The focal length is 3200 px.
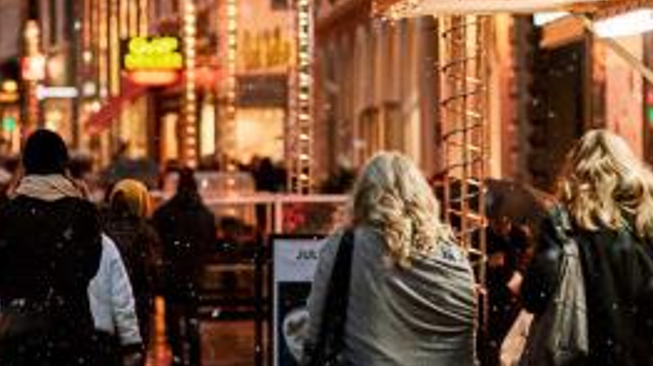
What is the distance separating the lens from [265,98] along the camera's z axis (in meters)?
55.5

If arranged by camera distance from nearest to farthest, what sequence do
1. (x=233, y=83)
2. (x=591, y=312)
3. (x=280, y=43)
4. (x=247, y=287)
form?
(x=591, y=312)
(x=247, y=287)
(x=233, y=83)
(x=280, y=43)

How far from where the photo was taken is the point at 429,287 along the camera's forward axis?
9977 mm

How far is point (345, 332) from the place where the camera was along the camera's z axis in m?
9.97

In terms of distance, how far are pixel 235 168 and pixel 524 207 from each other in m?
27.5

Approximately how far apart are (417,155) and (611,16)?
33.9 meters

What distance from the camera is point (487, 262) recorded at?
18759 mm

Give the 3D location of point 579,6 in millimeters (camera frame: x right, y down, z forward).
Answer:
(1129, -790, 14261)

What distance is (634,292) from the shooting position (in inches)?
389

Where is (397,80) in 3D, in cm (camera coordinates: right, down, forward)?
(113, -163, 5109)

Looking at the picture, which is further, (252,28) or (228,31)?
(252,28)

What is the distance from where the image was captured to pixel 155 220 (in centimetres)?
2849

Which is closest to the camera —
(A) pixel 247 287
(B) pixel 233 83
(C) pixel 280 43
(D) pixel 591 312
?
(D) pixel 591 312

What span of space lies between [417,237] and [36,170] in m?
4.28

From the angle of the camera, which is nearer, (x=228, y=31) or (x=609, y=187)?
(x=609, y=187)

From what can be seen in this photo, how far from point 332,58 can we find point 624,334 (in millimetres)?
54113

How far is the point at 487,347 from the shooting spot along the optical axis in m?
18.0

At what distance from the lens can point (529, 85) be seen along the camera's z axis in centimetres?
3599

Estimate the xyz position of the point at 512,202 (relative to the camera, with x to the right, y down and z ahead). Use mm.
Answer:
(1084, 116, 18664)

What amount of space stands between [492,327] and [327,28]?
4596 cm

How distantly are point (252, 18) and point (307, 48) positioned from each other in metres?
48.7

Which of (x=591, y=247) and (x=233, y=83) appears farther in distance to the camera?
(x=233, y=83)

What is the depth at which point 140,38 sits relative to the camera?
5989 cm
